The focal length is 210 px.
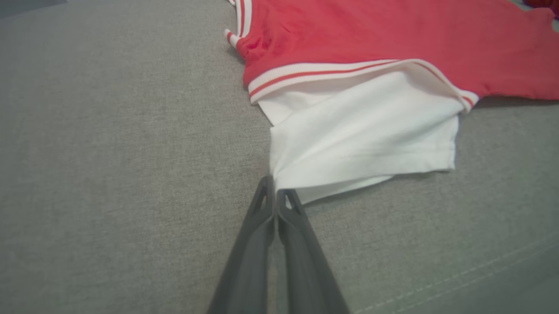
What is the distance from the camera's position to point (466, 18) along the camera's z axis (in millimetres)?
240

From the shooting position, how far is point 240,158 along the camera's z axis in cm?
12.6

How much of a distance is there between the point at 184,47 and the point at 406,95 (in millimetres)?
175

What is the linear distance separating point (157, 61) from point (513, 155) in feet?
0.896

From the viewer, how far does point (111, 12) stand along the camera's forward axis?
22.6cm

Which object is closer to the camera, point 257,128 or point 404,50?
point 257,128

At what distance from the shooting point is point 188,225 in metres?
0.108

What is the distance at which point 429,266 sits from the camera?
11.2 cm

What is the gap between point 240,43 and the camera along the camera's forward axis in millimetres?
161

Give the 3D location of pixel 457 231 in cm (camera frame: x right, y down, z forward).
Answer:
(10.3, 3.8, 12.0)

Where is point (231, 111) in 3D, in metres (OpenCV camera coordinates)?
(-0.031, -0.036, 0.142)

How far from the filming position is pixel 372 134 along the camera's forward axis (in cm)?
11.9

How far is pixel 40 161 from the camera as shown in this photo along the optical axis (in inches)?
4.64

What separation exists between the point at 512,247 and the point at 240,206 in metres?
0.163

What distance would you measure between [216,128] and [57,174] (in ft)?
0.298

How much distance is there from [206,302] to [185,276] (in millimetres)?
15

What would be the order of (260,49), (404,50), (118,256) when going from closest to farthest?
(118,256) → (260,49) → (404,50)

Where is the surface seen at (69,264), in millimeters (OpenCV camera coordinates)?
(-98, 47, 96)

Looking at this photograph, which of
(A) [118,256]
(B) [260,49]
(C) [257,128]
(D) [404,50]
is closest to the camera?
(A) [118,256]

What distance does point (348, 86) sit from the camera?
0.456ft

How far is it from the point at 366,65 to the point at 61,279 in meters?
0.203

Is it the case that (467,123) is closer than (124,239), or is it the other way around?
(124,239)

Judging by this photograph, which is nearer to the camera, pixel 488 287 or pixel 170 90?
pixel 488 287
